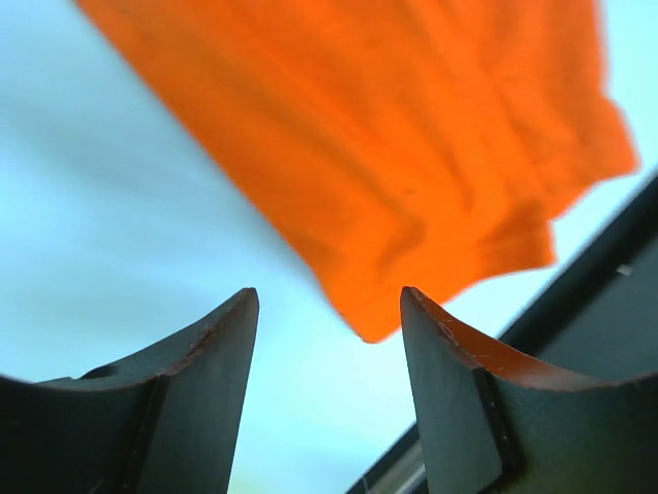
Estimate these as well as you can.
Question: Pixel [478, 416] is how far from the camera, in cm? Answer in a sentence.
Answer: Pixel [478, 416] sits about 7.1 cm away.

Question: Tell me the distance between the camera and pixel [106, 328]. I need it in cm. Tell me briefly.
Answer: 20.7 cm, roughly.

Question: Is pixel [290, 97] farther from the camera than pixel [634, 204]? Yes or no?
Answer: no

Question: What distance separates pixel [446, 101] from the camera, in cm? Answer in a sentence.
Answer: It's 17.4 cm away.

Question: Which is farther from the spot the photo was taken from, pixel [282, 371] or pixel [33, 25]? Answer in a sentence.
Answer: It would be pixel [282, 371].

